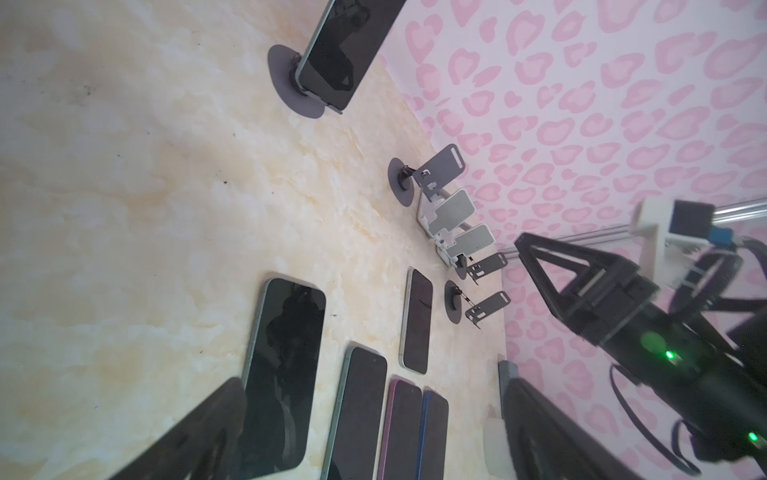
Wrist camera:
Would an arrow drawn from the gripper pointing away from the phone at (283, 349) aim to the left or right? right
From the camera's view, which side of the gripper is the phone on, left or right? left
